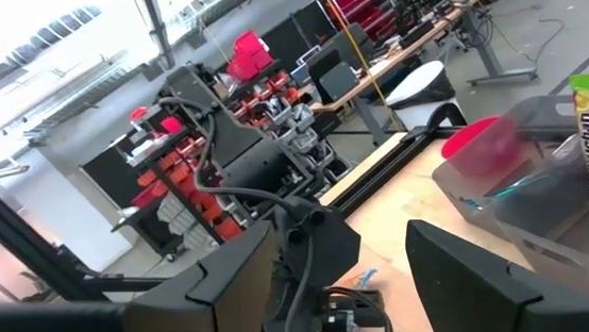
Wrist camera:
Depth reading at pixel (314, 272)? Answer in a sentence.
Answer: The depth is 28.6 centimetres.
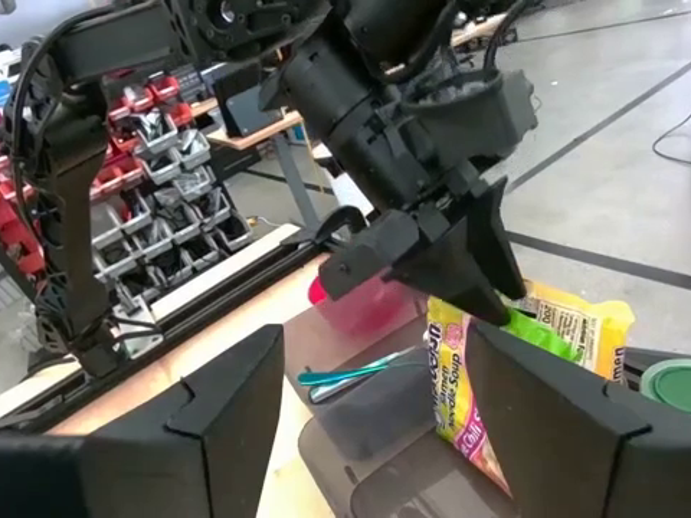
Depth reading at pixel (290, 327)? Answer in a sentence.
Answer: The depth is 47.1 centimetres.
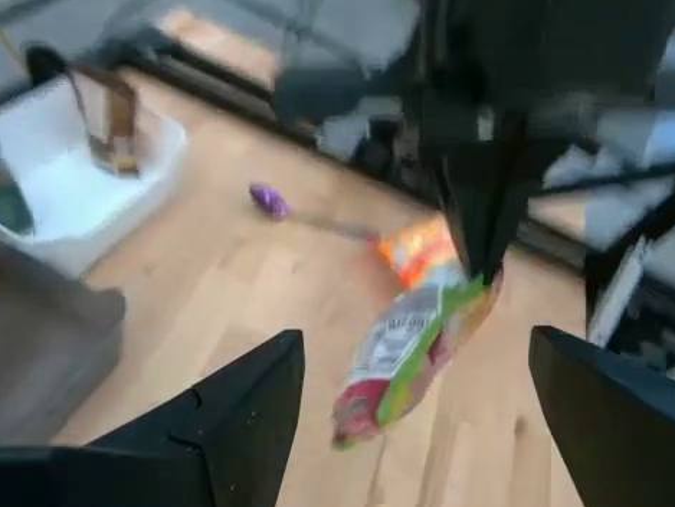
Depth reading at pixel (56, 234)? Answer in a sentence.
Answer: The depth is 48.5 centimetres.
